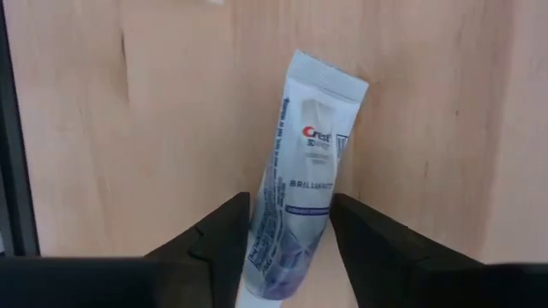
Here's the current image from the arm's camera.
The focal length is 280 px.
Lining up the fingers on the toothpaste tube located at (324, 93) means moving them 0.5 cm right and 4.4 cm up.
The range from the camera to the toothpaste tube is 8.2 cm.
